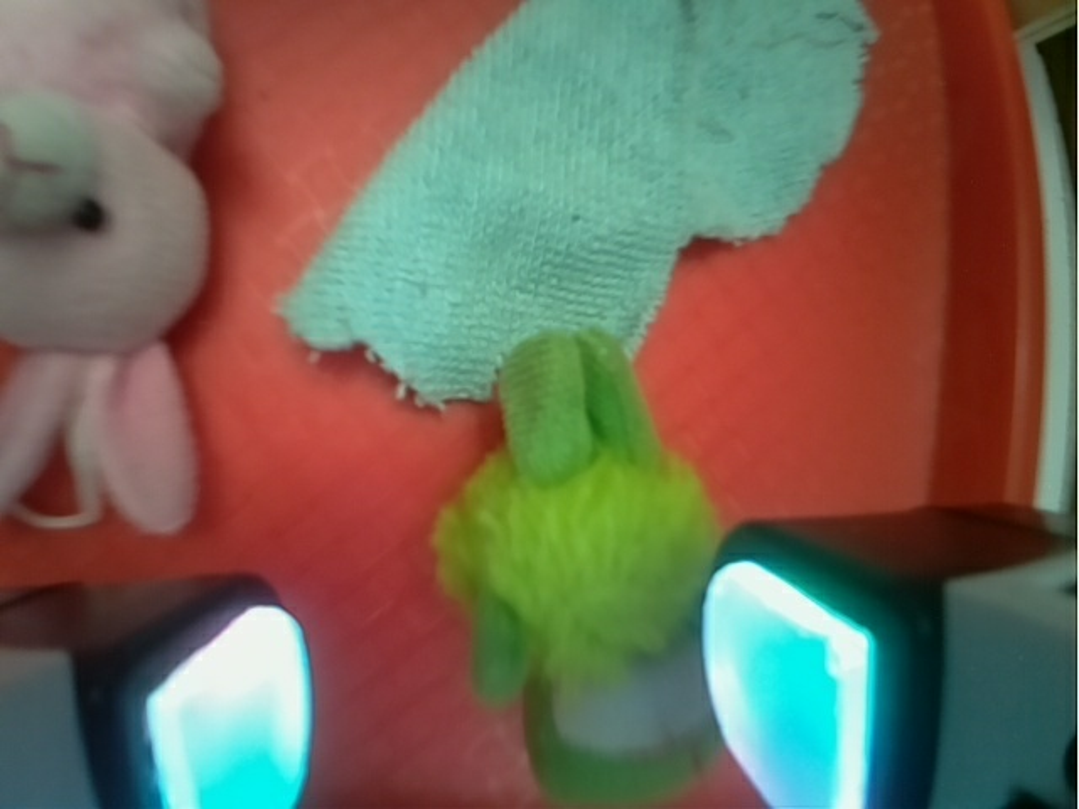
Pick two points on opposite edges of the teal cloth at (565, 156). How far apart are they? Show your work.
Actual size ≈ 5.2 cm
Edges: (468, 59), (673, 264)
Apparent size = √((673 - 468)² + (264 - 59)²) = 290 px
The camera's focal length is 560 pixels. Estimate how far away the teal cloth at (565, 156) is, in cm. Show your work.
Distance = focal length × actual size / apparent size = 560 × 5.2 / 290 = 10.0 cm
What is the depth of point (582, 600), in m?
0.076
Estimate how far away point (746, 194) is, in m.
0.109
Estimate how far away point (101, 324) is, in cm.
7.7
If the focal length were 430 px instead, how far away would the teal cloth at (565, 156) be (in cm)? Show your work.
Distance = focal length × actual size / apparent size = 430 × 5.2 / 290 = 7.7 cm
